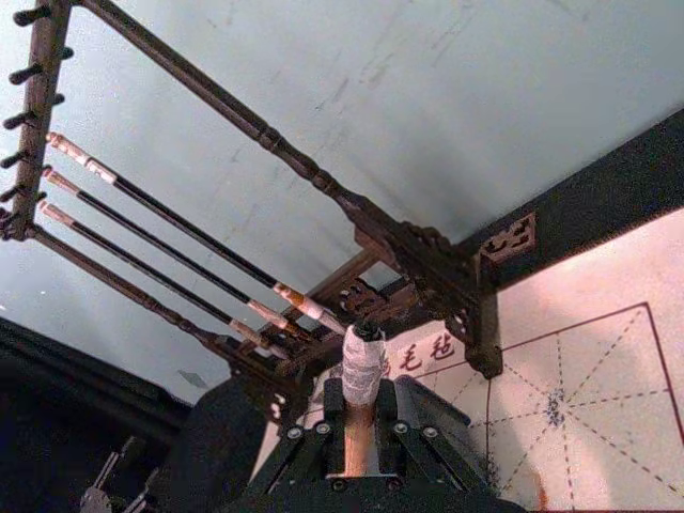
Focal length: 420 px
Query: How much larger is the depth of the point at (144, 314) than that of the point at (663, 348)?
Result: roughly 51 cm
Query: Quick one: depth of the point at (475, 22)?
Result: roughly 28 cm
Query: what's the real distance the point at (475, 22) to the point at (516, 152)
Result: roughly 11 cm
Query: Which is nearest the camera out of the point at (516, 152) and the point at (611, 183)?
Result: the point at (611, 183)
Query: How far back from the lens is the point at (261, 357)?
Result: roughly 44 cm
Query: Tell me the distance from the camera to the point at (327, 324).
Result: roughly 34 cm
